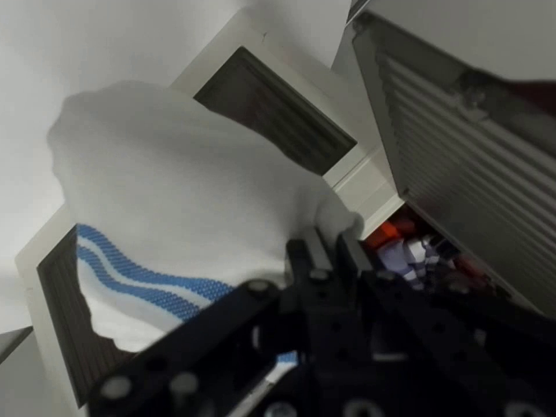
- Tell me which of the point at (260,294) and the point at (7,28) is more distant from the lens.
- the point at (7,28)
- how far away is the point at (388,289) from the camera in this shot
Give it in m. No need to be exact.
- approximately 0.13 m
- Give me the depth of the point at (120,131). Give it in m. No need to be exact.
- approximately 0.19 m
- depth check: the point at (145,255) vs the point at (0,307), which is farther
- the point at (0,307)
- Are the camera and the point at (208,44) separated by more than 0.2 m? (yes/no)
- yes
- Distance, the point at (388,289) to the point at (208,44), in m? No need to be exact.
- approximately 0.48 m
